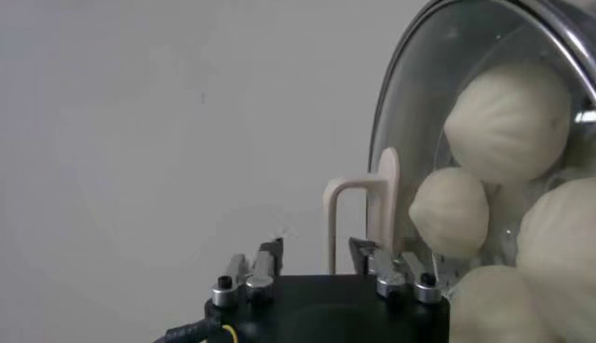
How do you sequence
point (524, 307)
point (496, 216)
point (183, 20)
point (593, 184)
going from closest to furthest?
1. point (593, 184)
2. point (524, 307)
3. point (496, 216)
4. point (183, 20)

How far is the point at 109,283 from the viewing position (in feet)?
1.760

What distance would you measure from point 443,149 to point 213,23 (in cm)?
40.5

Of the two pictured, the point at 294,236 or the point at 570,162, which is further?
the point at 294,236

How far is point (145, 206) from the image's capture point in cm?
52.4

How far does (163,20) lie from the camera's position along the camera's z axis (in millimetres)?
495

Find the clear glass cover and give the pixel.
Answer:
[424, 85]

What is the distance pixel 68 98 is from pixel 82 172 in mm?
126

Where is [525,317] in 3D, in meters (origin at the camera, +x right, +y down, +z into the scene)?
(0.121, 0.075, 0.162)

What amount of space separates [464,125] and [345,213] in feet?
1.075

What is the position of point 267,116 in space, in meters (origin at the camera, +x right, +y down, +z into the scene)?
(-0.050, -0.099, 0.506)

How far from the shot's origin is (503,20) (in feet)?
0.648

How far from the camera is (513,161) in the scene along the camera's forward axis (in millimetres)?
195

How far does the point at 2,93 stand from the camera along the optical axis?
20.07 inches

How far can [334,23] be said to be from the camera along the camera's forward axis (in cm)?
48.4

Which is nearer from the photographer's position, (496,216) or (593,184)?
(593,184)

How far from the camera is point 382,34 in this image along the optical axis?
483mm

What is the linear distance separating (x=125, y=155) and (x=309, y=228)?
1.103 feet
